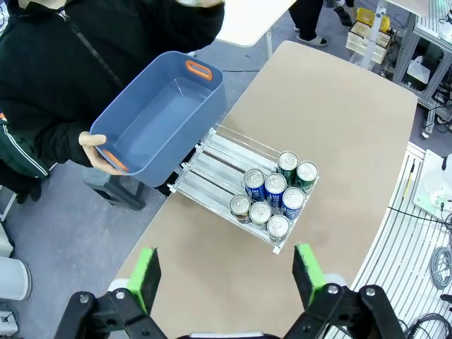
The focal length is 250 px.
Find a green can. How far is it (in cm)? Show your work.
Pixel: (308, 169)
Edges: (296, 171), (315, 180)
Span in the image = sqrt((315 - 296)**2 + (180 - 171)**2) = 21 px
Real span ~ 4.9 cm
Depth = focal length * real span / span in the image = 250 * 4.9 / 21 = 58.3 cm
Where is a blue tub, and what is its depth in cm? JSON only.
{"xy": [171, 104], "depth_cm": 63.0}
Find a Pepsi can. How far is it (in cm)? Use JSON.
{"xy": [275, 183], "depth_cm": 58.5}
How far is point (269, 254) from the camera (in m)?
0.662
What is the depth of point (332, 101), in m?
0.801
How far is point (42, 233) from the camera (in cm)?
182.1
